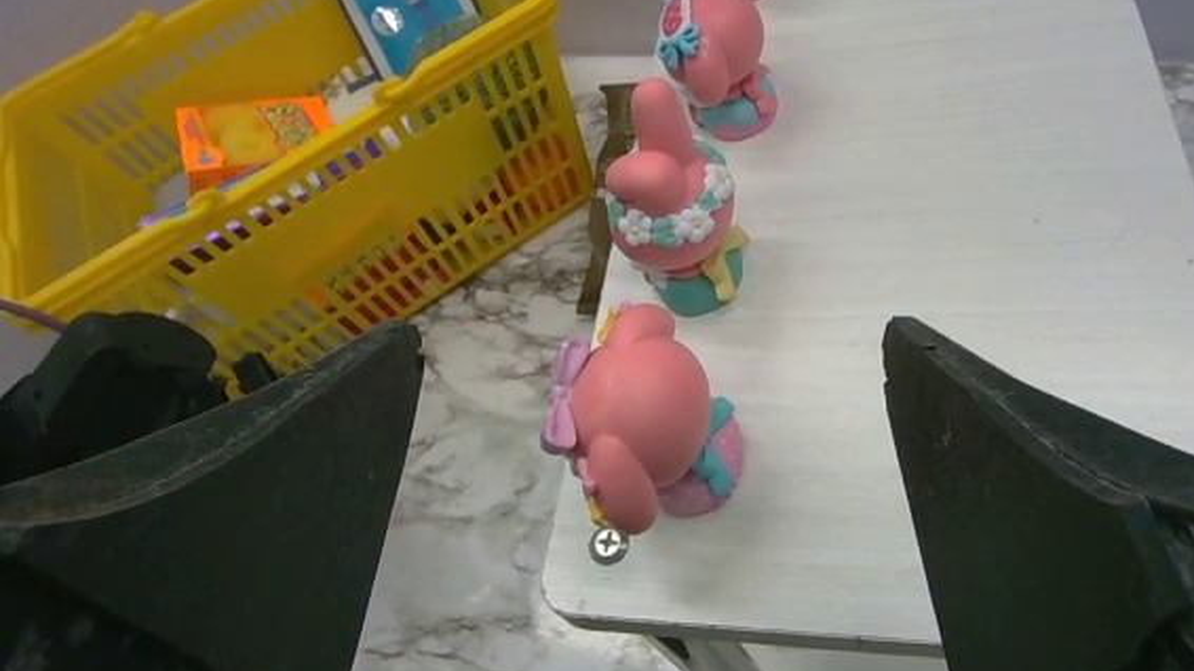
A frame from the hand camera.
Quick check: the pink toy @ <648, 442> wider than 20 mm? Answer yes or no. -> yes
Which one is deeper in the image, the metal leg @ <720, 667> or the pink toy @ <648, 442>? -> the metal leg
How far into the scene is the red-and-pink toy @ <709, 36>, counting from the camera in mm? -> about 292 mm
